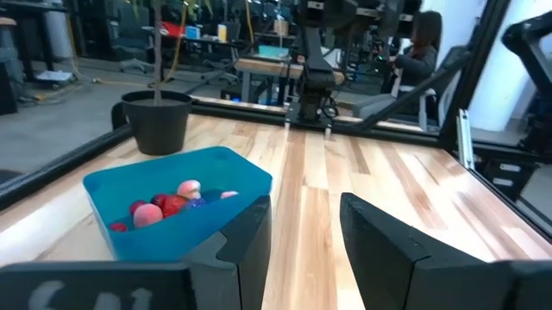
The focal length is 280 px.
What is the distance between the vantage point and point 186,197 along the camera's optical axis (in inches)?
14.08

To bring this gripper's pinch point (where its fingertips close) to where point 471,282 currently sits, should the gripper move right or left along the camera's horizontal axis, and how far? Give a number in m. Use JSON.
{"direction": "right", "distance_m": 0.020}

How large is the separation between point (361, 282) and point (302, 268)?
0.244 meters

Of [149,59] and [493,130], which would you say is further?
[149,59]

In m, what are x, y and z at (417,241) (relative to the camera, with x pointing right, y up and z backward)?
(0.033, -0.020, -0.066)

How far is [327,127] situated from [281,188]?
32.4cm

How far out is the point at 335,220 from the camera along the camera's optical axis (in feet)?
1.326

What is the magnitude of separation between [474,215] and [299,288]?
1.159 feet

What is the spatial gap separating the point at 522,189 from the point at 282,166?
27.75 inches

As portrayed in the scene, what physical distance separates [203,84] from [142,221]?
15.171ft

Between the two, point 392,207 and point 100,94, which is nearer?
point 392,207

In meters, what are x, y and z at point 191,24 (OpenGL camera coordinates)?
(-1.365, 2.097, -4.357)

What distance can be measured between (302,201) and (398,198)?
17.7 cm

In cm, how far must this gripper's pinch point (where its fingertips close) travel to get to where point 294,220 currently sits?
29.1

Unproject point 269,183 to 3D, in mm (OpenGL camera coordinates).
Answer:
(-12, -33, -350)

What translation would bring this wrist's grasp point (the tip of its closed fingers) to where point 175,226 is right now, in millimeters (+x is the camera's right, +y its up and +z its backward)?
(-108, -47, -156)

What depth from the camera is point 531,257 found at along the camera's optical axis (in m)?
0.380

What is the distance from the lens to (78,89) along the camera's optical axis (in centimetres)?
384.5

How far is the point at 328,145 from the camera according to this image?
2.207ft

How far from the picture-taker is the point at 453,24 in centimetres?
381.3

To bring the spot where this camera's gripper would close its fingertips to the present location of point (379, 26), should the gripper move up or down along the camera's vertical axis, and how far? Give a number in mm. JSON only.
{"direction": "up", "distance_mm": 233}

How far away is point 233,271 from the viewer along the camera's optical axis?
0.176 ft

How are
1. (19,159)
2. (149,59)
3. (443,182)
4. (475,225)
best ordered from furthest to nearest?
(149,59)
(19,159)
(443,182)
(475,225)

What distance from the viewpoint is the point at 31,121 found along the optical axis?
271.0 centimetres

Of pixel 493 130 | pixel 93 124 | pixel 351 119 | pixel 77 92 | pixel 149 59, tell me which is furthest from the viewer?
pixel 149 59

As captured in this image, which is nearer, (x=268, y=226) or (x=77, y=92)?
(x=268, y=226)

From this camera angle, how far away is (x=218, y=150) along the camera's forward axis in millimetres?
418
